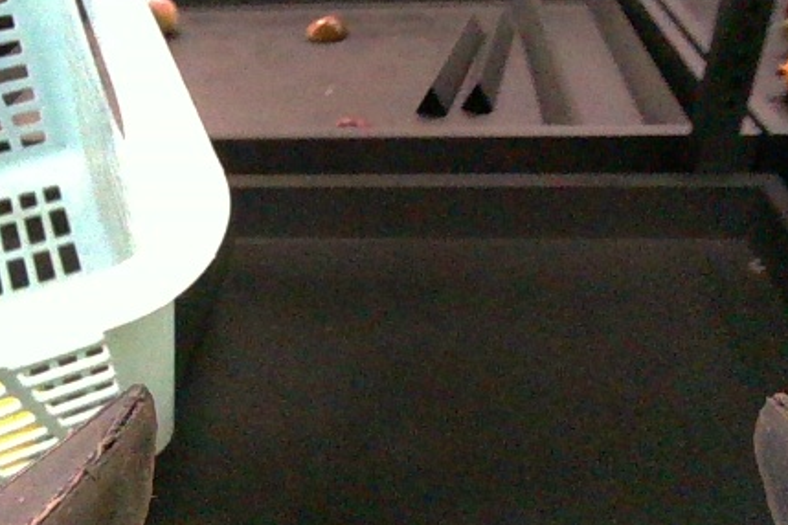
Compared with the jaws, is the basket seen at (17, 188) on the left or the right? left
What's the forward offset of the basket seen at (17, 188) from the fingertips along the tool axis? around 30.6 cm
